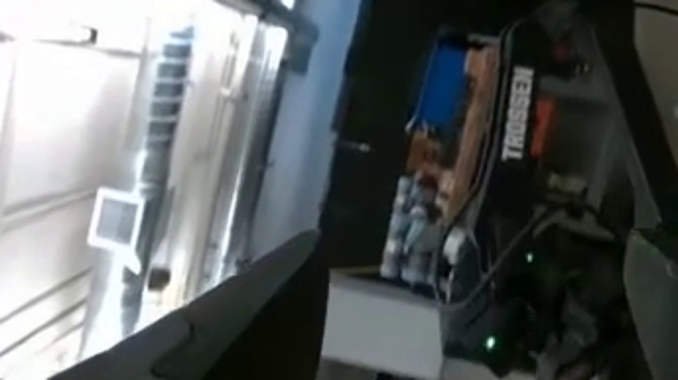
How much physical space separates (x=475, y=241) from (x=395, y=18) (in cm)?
410.8

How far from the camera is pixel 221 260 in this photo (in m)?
5.044

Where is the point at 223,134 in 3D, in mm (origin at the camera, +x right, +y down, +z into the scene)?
(-849, -422, 4910)

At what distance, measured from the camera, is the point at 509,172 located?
604mm

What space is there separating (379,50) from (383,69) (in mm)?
146

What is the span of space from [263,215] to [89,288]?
1.294 m

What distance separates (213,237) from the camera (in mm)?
4997

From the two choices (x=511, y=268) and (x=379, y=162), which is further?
(x=379, y=162)

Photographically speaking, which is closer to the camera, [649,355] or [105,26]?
[649,355]

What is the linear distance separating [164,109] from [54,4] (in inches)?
39.16

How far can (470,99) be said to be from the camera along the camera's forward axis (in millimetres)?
2927

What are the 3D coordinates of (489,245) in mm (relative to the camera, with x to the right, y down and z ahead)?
(142, 51, 591)

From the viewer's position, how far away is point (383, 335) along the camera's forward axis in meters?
5.463

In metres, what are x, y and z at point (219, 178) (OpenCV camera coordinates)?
(-0.879, -0.097, 4.944)

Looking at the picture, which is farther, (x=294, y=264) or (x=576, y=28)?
(x=576, y=28)

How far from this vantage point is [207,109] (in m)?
4.680

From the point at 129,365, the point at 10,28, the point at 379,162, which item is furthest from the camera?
the point at 379,162

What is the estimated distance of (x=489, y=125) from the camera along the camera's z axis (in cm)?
62.5

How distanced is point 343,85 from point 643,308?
4.674 m

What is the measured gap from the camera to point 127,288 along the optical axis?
172.90 inches

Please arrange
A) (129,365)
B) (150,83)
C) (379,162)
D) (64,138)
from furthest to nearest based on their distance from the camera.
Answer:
(379,162) → (150,83) → (64,138) → (129,365)

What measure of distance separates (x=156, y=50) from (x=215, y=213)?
1.433 meters

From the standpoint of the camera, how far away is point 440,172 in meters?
3.077
